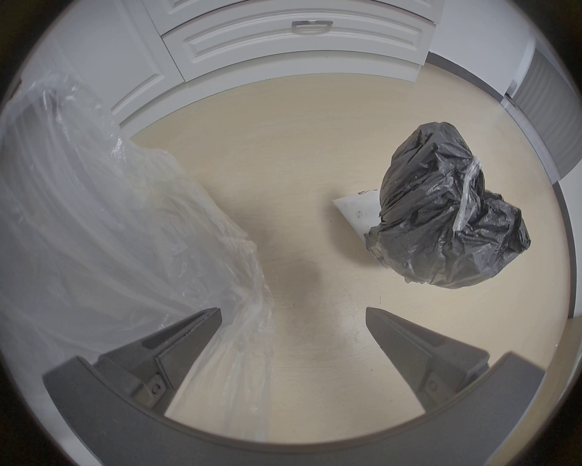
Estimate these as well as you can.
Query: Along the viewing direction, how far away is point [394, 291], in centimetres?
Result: 17.6 cm
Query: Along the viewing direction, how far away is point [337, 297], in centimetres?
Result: 18.4 cm
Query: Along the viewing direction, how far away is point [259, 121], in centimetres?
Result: 30.1 cm
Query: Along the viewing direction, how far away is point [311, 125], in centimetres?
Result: 27.9 cm
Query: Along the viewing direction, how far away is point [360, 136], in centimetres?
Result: 25.9 cm
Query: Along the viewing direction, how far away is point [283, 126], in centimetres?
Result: 28.6 cm
